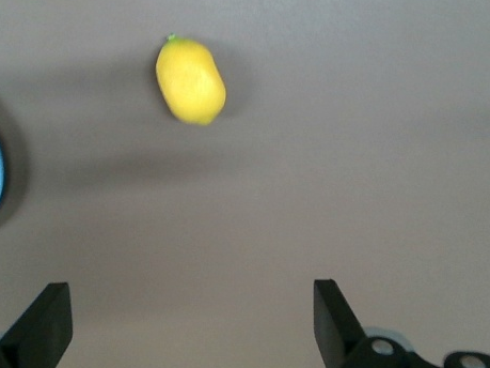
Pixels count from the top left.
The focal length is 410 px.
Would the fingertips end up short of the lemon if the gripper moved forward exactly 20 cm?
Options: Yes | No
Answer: Yes
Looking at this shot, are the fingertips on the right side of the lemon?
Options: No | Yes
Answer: Yes
